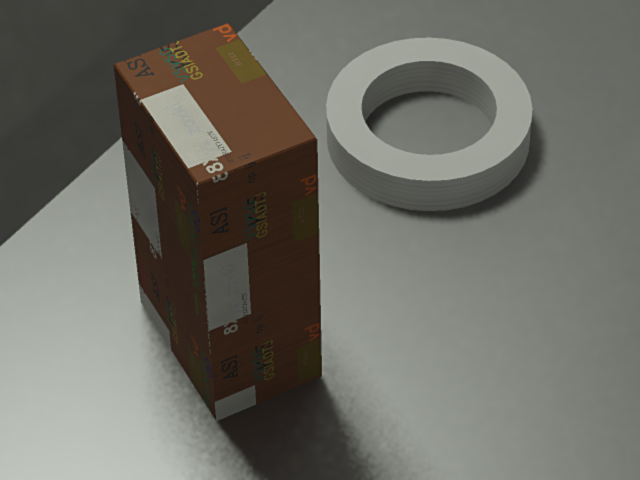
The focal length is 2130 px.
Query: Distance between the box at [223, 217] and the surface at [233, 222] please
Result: approx. 0.008 meters
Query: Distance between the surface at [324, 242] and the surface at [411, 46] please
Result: approx. 0.142 meters
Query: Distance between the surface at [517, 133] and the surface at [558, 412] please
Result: approx. 0.178 meters
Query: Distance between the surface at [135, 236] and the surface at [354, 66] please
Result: approx. 0.198 meters
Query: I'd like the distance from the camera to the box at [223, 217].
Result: approx. 0.973 meters
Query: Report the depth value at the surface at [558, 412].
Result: approx. 1.077 meters
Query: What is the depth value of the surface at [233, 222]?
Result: approx. 0.978 meters
